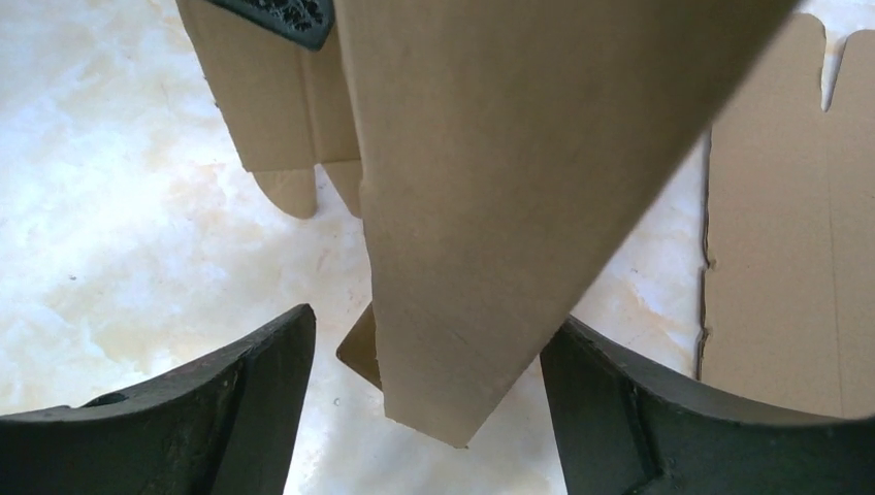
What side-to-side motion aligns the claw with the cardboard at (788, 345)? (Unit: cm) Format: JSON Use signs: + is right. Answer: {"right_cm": 15.6}
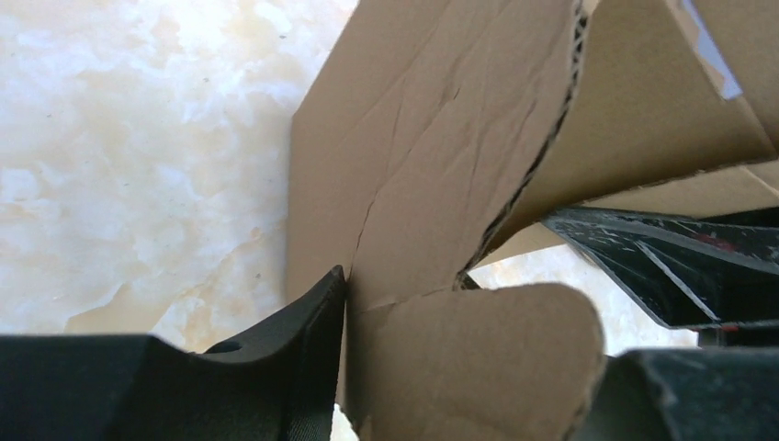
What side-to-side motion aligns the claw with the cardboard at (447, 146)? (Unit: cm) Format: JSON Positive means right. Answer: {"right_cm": 1.3}
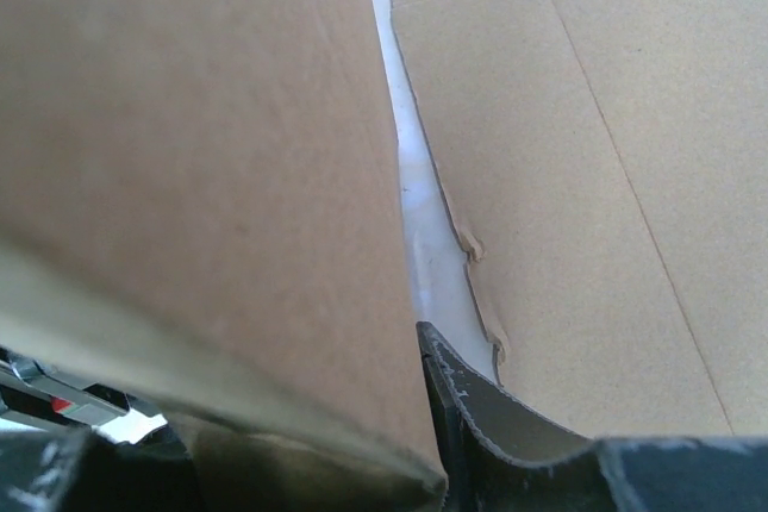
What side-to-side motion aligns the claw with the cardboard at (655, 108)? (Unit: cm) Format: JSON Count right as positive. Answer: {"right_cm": 9.7}
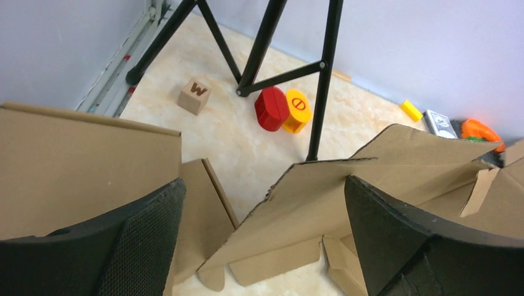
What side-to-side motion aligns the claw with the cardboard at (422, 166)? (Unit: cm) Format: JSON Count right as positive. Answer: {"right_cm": 10.3}
